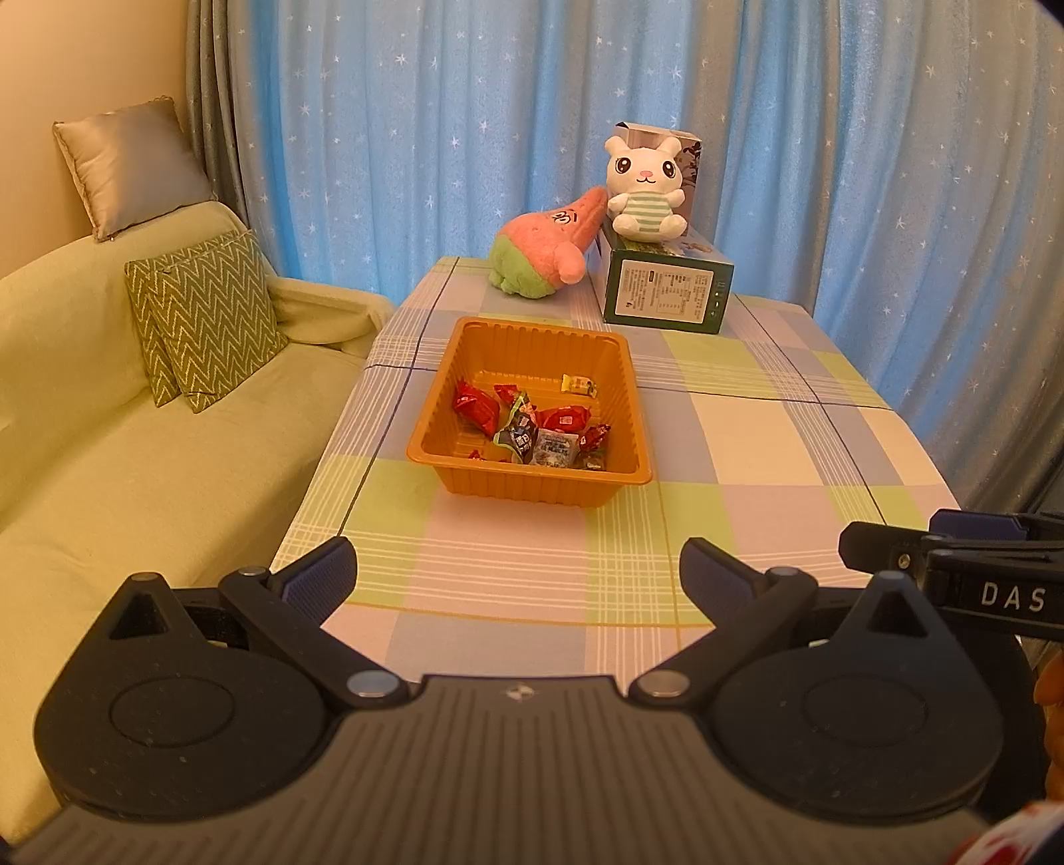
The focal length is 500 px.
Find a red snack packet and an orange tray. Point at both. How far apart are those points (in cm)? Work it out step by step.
Red snack packet: pixel (570, 418), depth ~ 53.8 cm
Orange tray: pixel (489, 352), depth ~ 63.3 cm
Gap in the image plane ~ 12.6 cm
Depth gap = 63.3 - 53.8 = 9.5 cm
Distance = sqrt(gap in the image plane**2 + depth gap**2) = sqrt(12.6**2 + 9.5**2) = 15.8 cm
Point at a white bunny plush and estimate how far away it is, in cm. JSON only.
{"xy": [644, 178], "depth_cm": 69.0}
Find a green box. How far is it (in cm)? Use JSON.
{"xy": [673, 283], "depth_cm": 74.1}
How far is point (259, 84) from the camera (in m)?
1.050
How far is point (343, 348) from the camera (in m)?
1.314
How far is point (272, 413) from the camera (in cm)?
107.0
